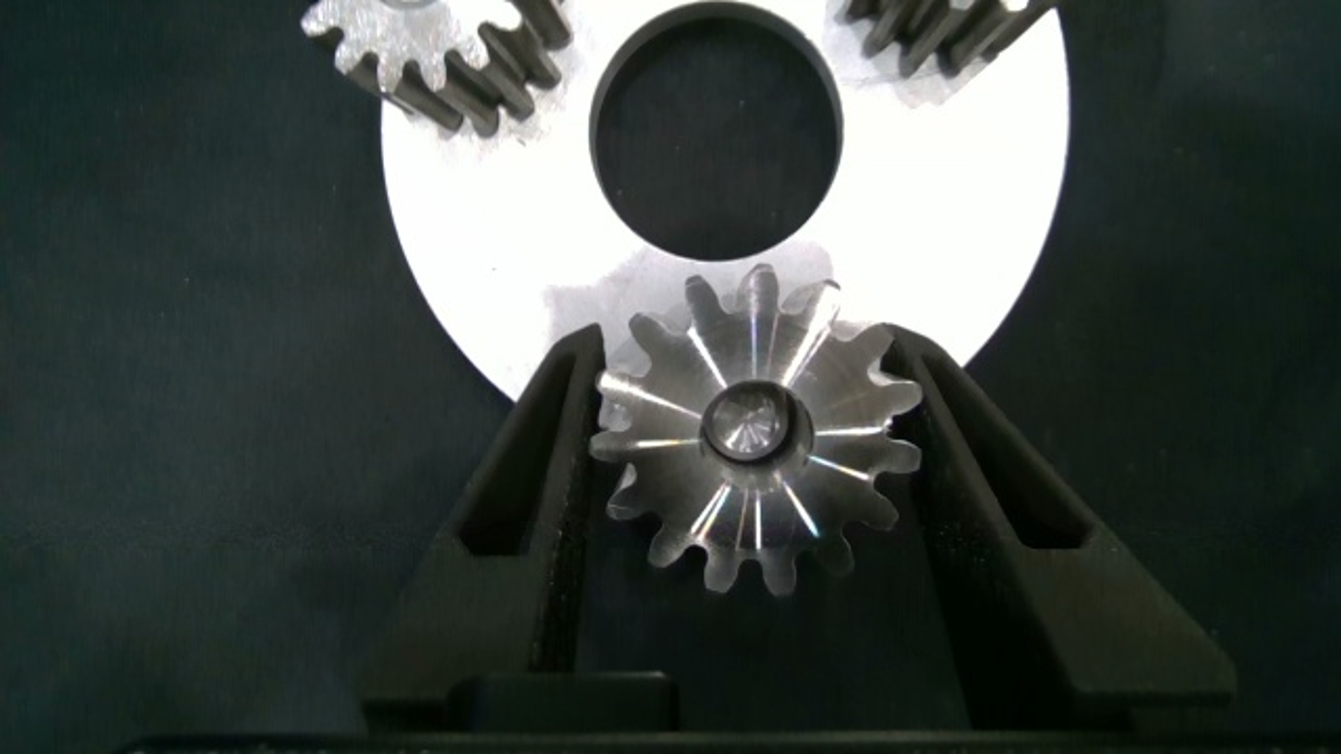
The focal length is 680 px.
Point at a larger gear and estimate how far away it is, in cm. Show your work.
Location: (746, 432)
Opposite edges: (747, 560), (768, 267)
Size in the image = √((768 − 747)² + (560 − 267)²) = 294 px
True size ≈ 4.4 cm
Distance = focal length × true size ÷ size in the image = 680 × 4.4 ÷ 294 = 10.2 cm
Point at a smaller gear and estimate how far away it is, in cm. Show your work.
Location: (445, 55)
Opposite edges: (338, 68), (556, 68)
Size in the image = 556 − 338 = 218 px
True size ≈ 3.7 cm
Distance = focal length × true size ÷ size in the image = 680 × 3.7 ÷ 218 = 11.5 cm
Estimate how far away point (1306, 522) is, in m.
0.142
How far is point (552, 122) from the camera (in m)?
0.132
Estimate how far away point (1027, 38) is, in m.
0.125
